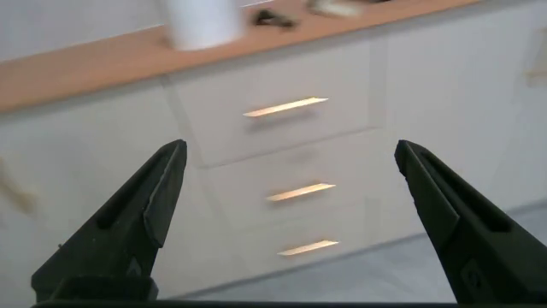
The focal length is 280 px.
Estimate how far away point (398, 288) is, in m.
0.83
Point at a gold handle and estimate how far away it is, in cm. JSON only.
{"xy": [261, 112], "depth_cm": 54.9}
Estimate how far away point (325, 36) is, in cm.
47.7
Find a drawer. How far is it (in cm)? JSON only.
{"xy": [338, 162], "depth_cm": 67.1}
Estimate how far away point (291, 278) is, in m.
0.91
